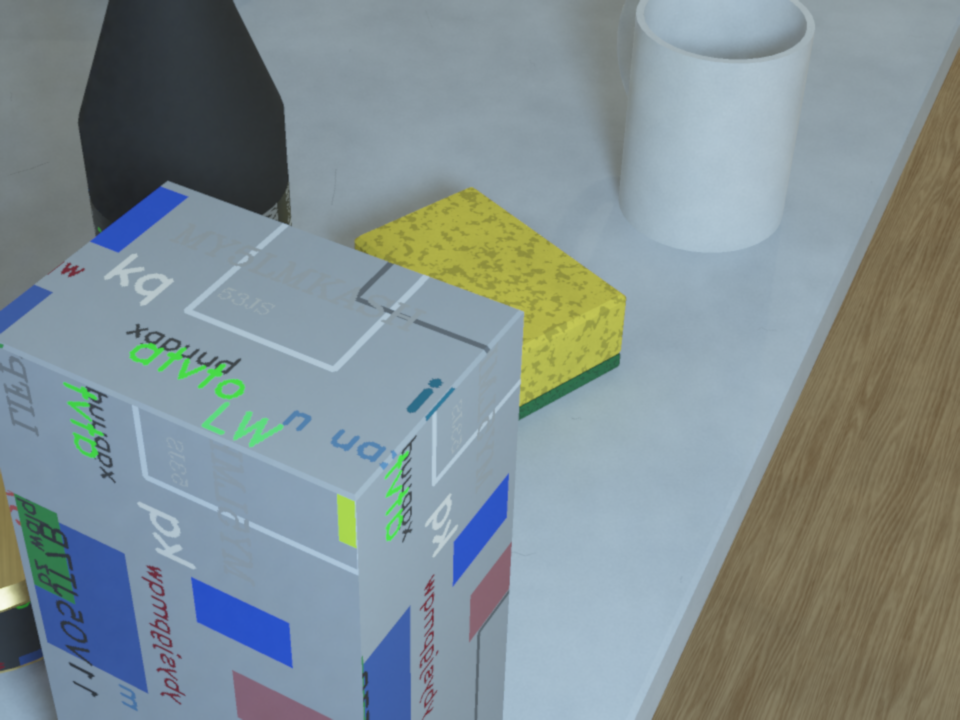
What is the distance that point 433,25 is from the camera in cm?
80.6

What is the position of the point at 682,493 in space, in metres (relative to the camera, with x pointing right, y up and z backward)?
(0.069, -0.046, -0.561)

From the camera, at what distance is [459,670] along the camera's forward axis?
1.327ft

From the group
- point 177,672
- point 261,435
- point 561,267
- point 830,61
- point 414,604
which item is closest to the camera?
point 261,435

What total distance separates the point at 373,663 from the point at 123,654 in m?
0.078

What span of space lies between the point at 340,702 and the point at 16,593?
0.158 metres

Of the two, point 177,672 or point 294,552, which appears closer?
point 294,552

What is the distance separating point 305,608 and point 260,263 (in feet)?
0.260

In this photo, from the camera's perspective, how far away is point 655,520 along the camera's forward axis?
55.1 cm

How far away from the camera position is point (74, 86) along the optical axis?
2.475 ft

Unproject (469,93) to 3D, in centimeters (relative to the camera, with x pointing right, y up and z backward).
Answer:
(-0.5, 12.3, -75.8)

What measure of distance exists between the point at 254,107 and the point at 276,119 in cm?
1.1

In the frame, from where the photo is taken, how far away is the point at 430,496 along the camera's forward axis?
34.7cm

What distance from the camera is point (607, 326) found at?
591 mm

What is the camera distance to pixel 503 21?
0.811m

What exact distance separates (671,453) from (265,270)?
0.244 metres

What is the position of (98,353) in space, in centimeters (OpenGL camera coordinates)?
(-8.0, 0.1, -34.4)

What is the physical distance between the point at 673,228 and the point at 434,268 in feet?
0.384

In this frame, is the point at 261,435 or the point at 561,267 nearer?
the point at 261,435

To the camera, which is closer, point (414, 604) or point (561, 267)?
point (414, 604)

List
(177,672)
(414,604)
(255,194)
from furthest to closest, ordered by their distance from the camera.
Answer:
(255,194)
(177,672)
(414,604)

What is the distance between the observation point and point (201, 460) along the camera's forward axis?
13.08 inches

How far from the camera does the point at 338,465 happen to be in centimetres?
32.0
